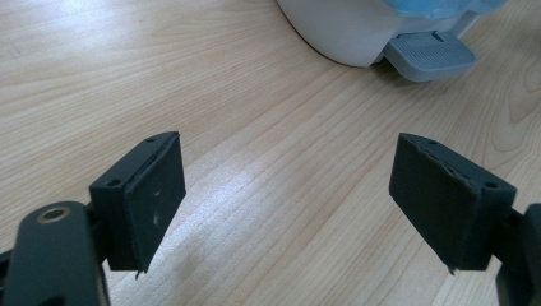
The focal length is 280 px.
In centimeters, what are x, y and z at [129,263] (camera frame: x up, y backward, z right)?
(-2.9, -7.4, -3.8)

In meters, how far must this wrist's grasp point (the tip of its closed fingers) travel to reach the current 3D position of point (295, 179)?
0.054

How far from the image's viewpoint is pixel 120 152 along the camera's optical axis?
0.153 m

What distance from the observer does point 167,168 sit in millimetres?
91

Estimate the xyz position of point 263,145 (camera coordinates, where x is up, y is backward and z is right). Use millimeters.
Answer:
(5, -172, -4)

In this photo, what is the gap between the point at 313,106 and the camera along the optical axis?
0.644ft

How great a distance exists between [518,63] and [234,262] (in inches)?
13.21

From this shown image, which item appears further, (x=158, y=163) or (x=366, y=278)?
(x=366, y=278)

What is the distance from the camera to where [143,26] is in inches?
8.15

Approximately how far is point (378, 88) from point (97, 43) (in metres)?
0.208

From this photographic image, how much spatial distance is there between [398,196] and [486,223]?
0.114 ft

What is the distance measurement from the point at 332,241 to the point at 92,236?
116 mm

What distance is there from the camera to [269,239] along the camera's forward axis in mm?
144

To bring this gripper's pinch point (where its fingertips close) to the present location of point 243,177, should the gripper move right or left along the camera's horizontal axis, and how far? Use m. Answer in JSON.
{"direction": "left", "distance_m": 0.026}

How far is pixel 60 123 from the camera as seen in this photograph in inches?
6.10

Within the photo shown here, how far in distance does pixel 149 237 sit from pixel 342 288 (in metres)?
0.101

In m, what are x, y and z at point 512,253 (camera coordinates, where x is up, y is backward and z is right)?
(-0.023, -0.064, 0.056)

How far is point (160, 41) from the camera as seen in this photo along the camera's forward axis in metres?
0.201

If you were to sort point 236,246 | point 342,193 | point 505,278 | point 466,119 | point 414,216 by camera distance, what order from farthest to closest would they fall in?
1. point 466,119
2. point 342,193
3. point 236,246
4. point 414,216
5. point 505,278

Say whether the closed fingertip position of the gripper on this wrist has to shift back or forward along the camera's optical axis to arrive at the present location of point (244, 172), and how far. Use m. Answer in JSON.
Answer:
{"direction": "forward", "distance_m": 0.049}

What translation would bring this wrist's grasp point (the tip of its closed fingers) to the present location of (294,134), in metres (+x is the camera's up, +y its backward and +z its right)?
(0.014, -0.069, 0.005)

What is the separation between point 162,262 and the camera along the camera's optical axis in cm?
12.9

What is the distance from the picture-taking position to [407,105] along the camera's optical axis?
0.214 meters

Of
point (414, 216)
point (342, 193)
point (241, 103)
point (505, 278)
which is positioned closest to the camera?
point (505, 278)

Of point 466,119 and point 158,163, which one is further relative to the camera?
point 466,119

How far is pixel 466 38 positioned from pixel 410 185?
27.6 centimetres

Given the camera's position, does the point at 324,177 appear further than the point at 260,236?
Yes
